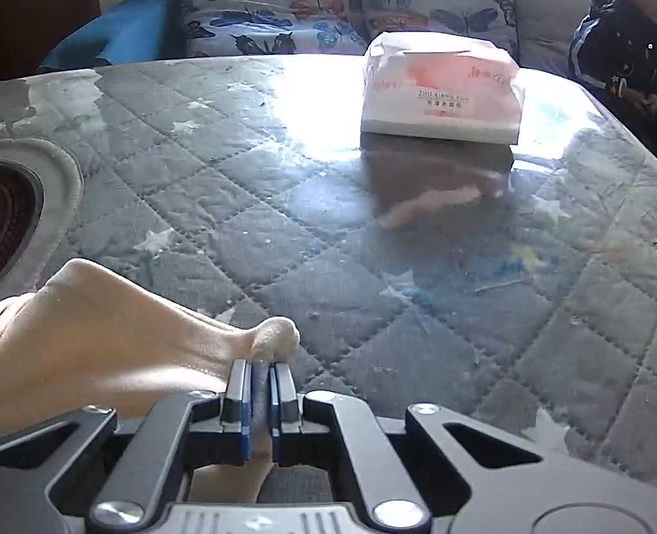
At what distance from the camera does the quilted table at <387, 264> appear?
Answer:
9.2 inches
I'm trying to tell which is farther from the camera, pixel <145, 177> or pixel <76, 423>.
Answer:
pixel <145, 177>
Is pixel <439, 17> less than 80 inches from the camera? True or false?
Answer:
true
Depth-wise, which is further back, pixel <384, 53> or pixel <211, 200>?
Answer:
pixel <384, 53>
